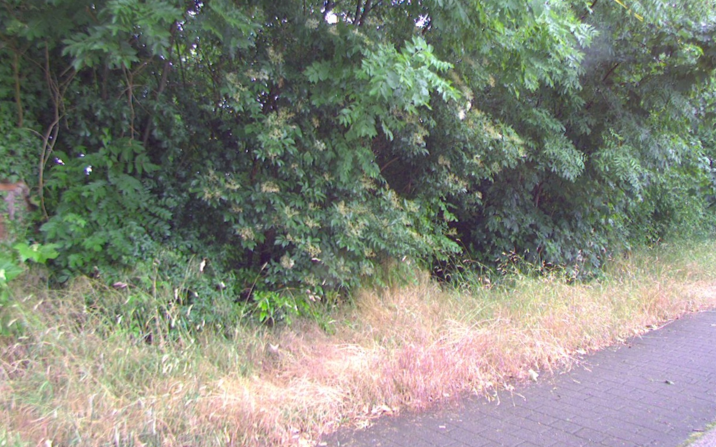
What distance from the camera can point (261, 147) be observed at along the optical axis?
407 cm

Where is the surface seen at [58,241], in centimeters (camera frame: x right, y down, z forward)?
(-208, 12, 403)

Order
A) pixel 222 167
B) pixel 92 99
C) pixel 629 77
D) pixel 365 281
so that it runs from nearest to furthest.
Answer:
pixel 92 99, pixel 222 167, pixel 365 281, pixel 629 77

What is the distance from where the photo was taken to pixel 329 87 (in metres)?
4.47

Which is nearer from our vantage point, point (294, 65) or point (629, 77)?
point (294, 65)

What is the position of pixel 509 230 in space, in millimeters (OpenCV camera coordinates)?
(2166, 102, 8447)

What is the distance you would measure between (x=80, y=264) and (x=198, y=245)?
3.07 ft

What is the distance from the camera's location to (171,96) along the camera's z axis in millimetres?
4704

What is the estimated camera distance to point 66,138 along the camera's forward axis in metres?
4.26

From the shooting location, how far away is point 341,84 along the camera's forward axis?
14.4 ft

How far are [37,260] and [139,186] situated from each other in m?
1.25

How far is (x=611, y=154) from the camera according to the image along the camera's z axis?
6.90 m

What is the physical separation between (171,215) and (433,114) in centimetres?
300

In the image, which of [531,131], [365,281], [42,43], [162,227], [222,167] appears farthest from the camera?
[531,131]

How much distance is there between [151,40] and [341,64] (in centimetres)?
140

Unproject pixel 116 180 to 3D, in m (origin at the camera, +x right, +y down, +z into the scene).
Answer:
(-1.79, -0.31, 4.30)

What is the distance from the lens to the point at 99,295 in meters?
4.29

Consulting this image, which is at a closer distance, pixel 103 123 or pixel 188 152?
pixel 103 123

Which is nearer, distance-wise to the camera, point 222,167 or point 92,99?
point 92,99

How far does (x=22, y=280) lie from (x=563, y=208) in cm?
853

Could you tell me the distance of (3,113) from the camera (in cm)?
395

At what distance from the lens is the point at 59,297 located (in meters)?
4.03

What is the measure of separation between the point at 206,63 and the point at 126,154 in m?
1.13
